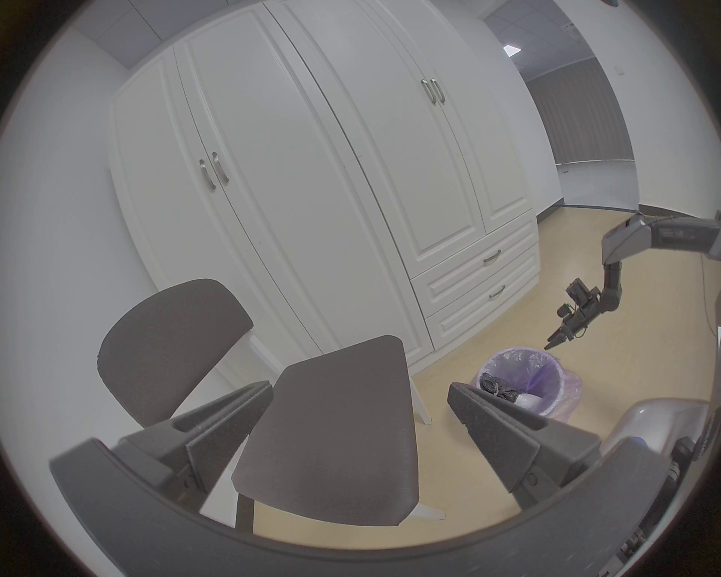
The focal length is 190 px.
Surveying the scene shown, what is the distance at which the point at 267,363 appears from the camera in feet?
1.787

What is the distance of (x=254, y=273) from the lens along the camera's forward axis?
557 mm

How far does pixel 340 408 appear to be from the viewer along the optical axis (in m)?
0.336

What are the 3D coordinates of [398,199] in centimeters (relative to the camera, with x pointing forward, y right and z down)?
(59.1, 12.5, -29.2)

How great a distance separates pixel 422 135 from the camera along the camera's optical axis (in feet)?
1.773

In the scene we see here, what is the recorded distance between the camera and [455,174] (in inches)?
23.89

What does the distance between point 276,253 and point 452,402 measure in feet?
1.906

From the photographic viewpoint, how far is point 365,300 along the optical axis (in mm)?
667

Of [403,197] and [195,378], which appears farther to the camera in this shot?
[403,197]

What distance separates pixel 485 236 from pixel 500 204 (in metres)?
0.171

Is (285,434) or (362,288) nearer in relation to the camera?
(285,434)

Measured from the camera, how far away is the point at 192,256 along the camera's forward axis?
0.490 meters

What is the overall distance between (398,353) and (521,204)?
913 millimetres

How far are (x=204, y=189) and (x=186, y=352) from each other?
464 millimetres

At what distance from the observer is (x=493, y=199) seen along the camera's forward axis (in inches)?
26.37

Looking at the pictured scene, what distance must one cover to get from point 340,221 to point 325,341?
0.409 m

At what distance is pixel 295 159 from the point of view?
1.600ft

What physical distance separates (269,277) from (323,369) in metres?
0.322

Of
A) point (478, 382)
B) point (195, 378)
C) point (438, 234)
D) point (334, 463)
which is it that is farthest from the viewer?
point (438, 234)

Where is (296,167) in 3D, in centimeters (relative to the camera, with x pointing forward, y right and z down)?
(49.6, -18.4, -35.6)

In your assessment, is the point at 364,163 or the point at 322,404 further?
the point at 364,163

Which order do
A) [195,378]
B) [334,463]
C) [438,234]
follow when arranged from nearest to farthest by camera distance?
[334,463]
[195,378]
[438,234]

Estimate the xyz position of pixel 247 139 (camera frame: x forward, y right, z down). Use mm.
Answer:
(434, -331, -443)
